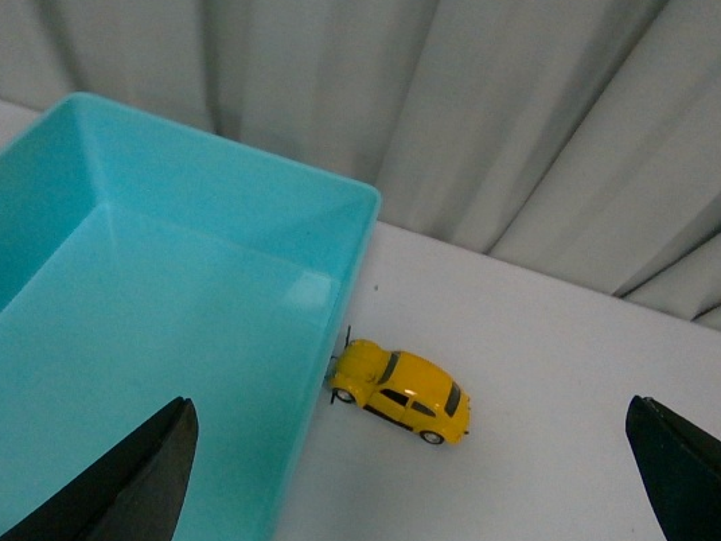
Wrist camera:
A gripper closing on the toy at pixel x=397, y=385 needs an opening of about 51 mm.
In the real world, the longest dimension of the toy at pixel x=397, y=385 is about 105 mm.
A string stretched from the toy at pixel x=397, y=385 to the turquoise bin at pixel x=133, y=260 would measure 238 mm.
